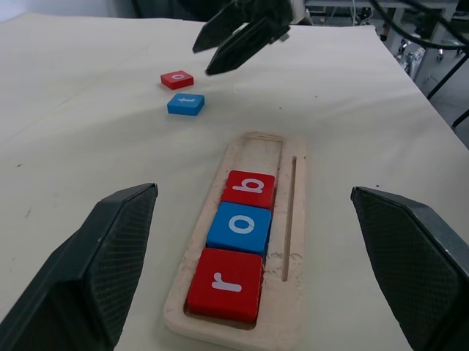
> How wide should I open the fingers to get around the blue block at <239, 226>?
1.1 inches
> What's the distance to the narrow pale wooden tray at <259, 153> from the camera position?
8.6 inches
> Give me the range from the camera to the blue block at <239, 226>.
5.8 inches
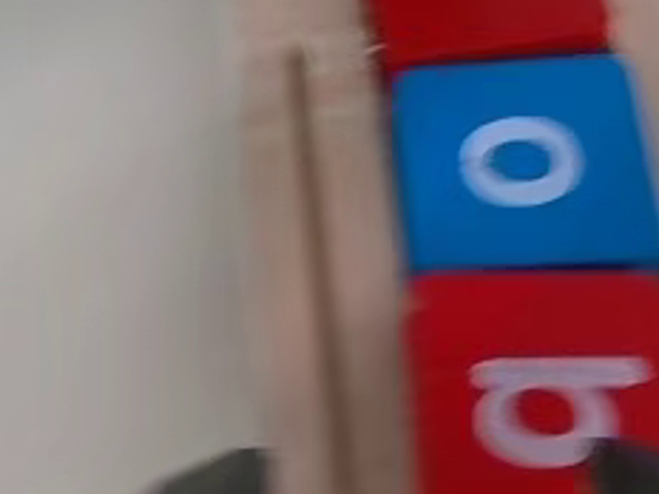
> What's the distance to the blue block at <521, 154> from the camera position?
5.4 inches
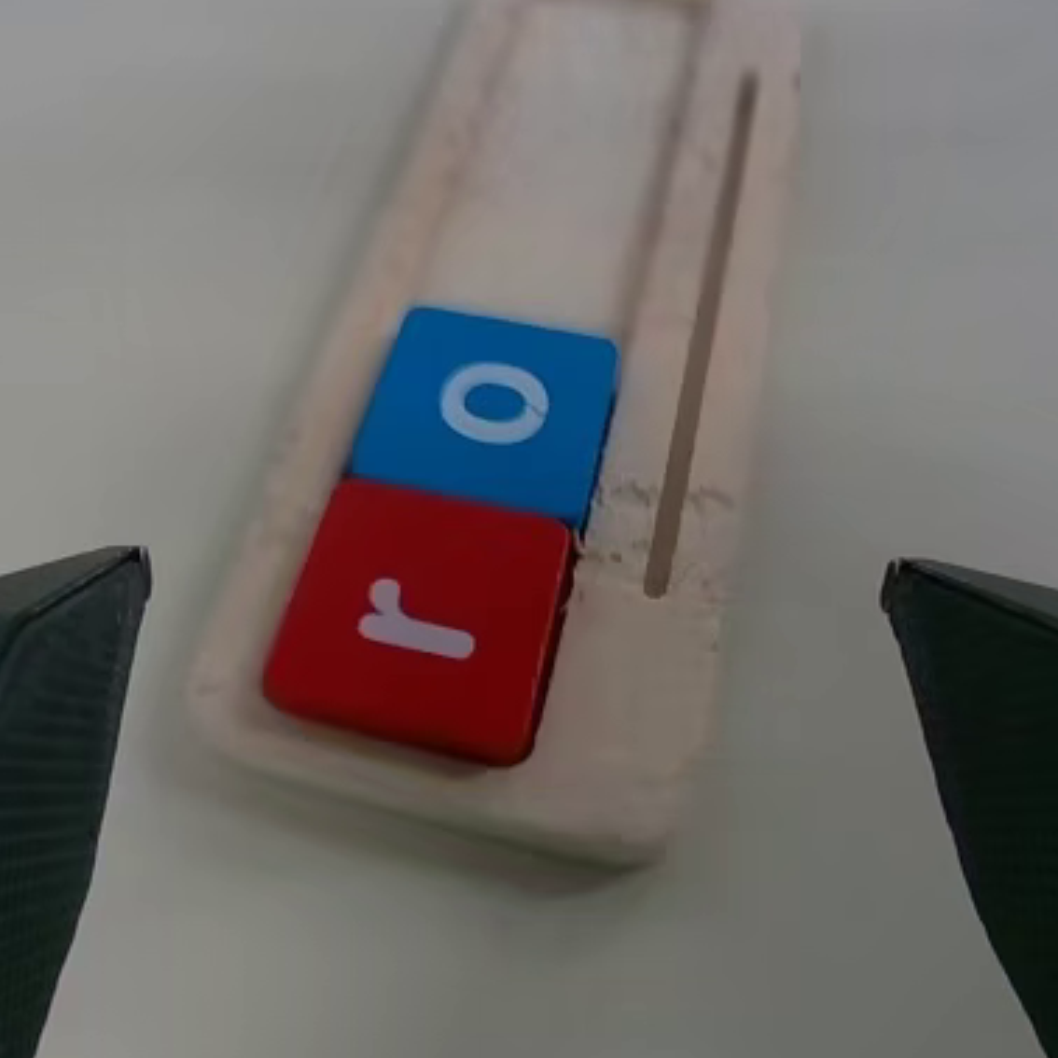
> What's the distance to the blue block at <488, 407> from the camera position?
6.0 inches
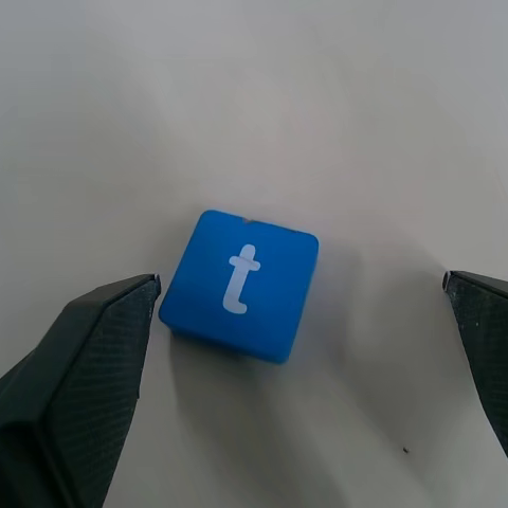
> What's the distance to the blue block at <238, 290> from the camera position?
4.0 inches
